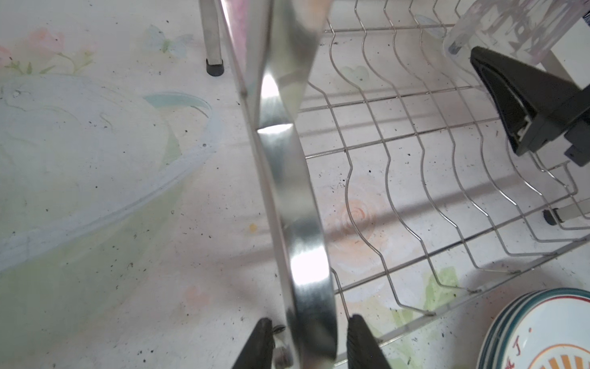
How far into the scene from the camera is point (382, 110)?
28.0cm

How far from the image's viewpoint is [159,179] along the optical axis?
0.218 meters

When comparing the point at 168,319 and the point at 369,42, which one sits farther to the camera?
the point at 369,42

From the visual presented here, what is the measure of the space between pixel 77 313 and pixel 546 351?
339 mm

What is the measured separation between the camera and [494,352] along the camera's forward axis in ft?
0.593

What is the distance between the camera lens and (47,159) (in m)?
0.209

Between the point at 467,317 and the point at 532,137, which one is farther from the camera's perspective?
the point at 467,317

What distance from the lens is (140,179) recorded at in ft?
0.707

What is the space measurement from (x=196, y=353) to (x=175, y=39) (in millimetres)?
256

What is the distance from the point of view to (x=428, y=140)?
277mm

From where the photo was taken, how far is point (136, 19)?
271 millimetres

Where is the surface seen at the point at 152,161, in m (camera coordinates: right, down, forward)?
(-0.113, -0.017, 0.222)

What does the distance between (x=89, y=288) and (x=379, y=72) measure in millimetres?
315

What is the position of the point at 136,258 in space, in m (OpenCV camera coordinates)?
(-0.109, 0.048, 0.196)

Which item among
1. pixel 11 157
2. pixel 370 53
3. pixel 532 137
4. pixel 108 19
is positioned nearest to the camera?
pixel 532 137

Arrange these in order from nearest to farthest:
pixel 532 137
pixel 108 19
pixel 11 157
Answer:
pixel 532 137 < pixel 11 157 < pixel 108 19

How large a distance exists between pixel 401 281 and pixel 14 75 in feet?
1.146

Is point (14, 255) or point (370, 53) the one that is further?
point (370, 53)

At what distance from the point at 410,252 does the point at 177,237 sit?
190 millimetres

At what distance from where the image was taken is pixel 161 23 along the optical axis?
275 millimetres

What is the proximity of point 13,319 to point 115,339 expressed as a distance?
0.189ft

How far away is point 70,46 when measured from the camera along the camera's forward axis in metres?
0.247

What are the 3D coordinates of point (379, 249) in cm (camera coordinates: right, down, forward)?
(7.3, 5.2, 22.7)
